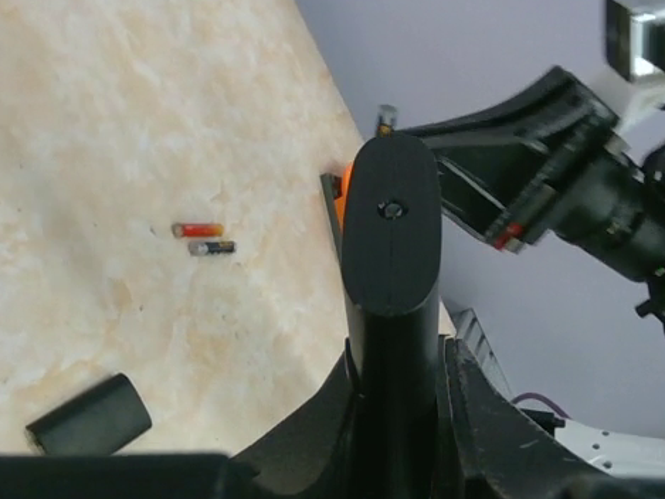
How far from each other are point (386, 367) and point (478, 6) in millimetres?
708

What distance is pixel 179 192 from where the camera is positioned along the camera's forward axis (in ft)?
1.607

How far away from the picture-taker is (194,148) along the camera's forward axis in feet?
1.706

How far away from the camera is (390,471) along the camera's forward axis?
107mm

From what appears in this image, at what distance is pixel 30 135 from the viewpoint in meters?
0.404

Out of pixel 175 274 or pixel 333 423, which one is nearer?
pixel 333 423

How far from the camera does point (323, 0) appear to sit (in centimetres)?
78.5

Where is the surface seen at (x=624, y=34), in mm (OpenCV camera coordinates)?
(158, -117, 318)

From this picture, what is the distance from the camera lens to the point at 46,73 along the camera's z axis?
428 millimetres

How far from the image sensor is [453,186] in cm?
34.6

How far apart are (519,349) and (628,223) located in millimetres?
535

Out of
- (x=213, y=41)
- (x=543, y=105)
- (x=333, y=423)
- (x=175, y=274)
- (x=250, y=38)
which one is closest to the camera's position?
(x=333, y=423)

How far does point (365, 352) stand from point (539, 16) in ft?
2.285

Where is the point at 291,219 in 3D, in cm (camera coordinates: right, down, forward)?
(-3.7, -2.8, 59.5)

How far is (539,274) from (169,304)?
1.750 ft

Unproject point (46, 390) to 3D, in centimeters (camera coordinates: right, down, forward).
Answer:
(-15.7, 7.9, 35.6)

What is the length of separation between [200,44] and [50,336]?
12.20 inches

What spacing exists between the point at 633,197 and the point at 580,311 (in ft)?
1.579

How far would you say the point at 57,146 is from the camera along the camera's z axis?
1.364 ft

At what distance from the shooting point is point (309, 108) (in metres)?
0.689

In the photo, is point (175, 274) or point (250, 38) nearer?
point (175, 274)

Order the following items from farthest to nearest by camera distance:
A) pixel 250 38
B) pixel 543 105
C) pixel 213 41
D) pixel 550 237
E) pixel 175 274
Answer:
1. pixel 550 237
2. pixel 250 38
3. pixel 213 41
4. pixel 175 274
5. pixel 543 105

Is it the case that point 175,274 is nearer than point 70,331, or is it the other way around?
point 70,331
